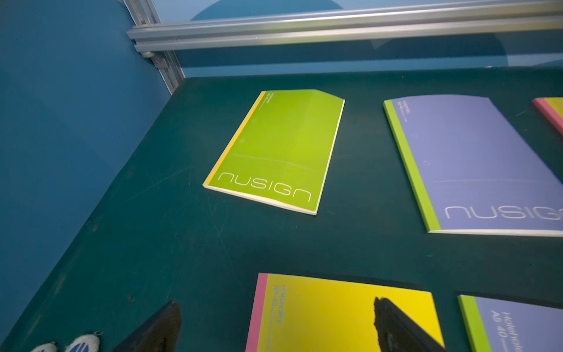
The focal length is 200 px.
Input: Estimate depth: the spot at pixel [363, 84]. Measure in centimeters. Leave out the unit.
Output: 35.2
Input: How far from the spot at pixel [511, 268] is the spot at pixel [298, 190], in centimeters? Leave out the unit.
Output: 20.2
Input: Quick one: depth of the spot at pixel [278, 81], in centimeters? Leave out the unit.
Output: 38.6
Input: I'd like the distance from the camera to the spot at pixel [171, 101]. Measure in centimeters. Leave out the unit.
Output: 38.7
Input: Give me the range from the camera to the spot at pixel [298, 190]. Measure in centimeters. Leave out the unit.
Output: 23.5
